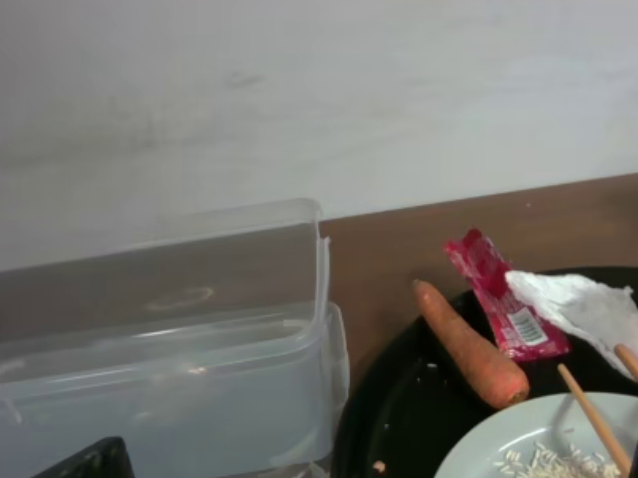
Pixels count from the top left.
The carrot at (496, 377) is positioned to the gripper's right.
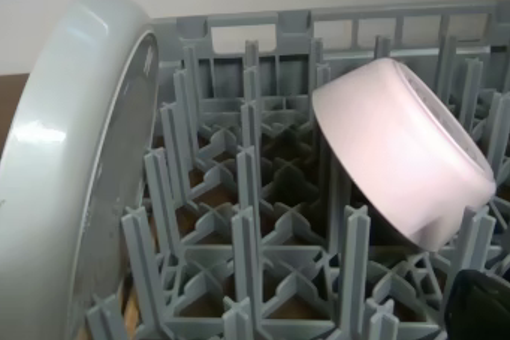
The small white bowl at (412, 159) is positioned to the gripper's right.
